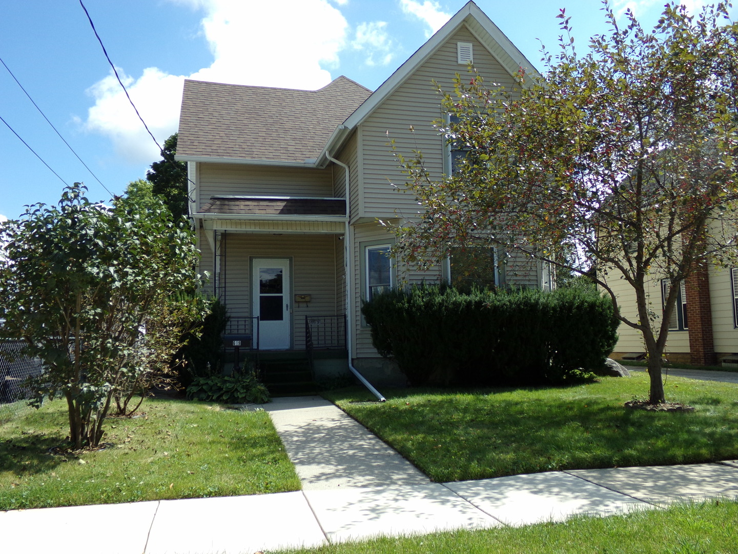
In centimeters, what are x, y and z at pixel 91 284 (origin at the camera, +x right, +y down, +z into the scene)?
(-314, 9, 665)

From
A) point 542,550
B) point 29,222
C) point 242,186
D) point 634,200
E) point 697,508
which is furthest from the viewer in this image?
point 242,186

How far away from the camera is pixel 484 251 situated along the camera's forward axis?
32.7 feet

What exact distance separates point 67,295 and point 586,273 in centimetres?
733

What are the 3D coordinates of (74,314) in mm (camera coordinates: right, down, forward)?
(-3280, 420, 6543)

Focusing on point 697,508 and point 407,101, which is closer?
point 697,508

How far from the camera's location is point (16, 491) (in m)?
5.29

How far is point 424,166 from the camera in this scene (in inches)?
508

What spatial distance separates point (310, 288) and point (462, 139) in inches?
276

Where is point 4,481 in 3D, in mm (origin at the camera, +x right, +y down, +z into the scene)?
(-3485, 1952, 5613)

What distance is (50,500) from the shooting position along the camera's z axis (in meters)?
5.08

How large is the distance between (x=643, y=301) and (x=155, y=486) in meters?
7.20

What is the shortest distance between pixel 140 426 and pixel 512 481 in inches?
210

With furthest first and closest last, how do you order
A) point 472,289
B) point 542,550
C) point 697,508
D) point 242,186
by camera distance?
point 242,186 > point 472,289 > point 697,508 > point 542,550

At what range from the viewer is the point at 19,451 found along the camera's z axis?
21.7 ft

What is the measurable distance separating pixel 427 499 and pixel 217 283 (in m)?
9.92

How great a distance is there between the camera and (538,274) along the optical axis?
13.1m

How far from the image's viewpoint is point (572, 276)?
10930 mm

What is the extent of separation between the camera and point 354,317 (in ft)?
42.4

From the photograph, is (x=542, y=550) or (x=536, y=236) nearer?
(x=542, y=550)

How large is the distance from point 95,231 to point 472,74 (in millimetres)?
9451

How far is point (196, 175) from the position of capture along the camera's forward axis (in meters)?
14.8

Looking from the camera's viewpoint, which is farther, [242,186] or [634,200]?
[242,186]
